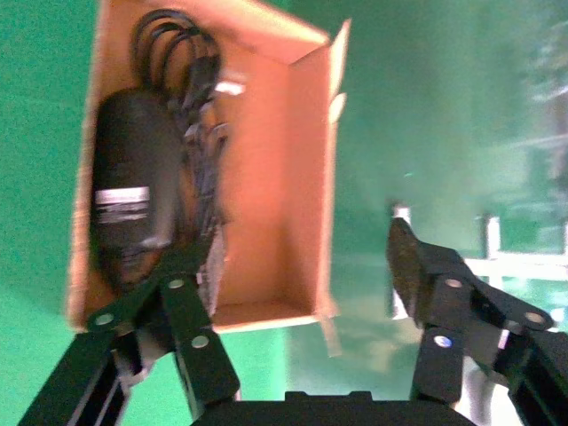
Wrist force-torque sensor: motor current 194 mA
Checking: how far is the shallow brown cardboard box at pixel (284, 168) from pixel (497, 295)? Roughly is fine.
Answer: Going straight from the shallow brown cardboard box at pixel (284, 168) to pixel (497, 295) covers 0.28 metres.
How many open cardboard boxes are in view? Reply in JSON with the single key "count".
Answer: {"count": 1}
Along the viewing direction, how far away is the shallow brown cardboard box at pixel (284, 168)? Roughly is fine.
Answer: From the viewpoint of this photo, the shallow brown cardboard box at pixel (284, 168) is 0.37 metres away.
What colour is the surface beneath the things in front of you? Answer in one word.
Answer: Green
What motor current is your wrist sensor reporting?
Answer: The reported motor current is 194 mA.
Give the depth of the black brick at pixel (127, 168) relative to the camera. Roughly is fine.
Answer: From where the picture was taken, the black brick at pixel (127, 168) is about 0.25 metres away.
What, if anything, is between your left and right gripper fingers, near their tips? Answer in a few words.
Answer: One side of a cardboard box
